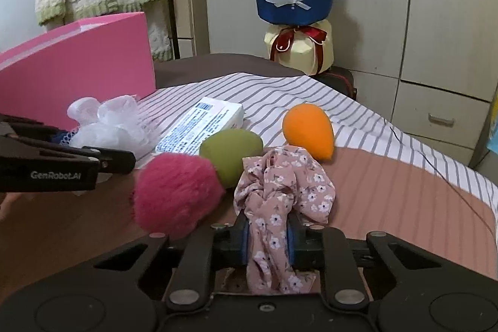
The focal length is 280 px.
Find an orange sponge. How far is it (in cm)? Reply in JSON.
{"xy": [309, 130], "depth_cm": 21.9}
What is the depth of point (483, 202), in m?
0.189
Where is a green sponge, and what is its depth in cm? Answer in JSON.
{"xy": [232, 154], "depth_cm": 18.7}
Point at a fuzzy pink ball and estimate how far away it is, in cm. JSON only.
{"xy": [178, 193], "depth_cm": 15.3}
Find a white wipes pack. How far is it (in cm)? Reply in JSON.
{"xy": [202, 122], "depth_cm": 23.0}
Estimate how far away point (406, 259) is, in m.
0.078
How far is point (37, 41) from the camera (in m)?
0.311
